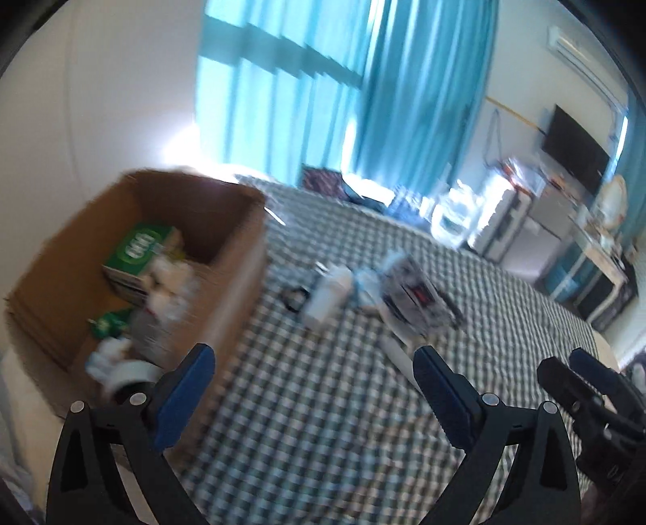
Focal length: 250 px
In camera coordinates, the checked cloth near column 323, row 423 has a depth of 23.4 centimetres.
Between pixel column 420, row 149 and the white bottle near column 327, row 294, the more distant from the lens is pixel column 420, row 149.
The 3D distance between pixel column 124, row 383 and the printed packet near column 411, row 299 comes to 33.6 centimetres.
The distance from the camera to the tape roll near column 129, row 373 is 16.2 centimetres.
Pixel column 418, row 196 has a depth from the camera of 164.0 centimetres.
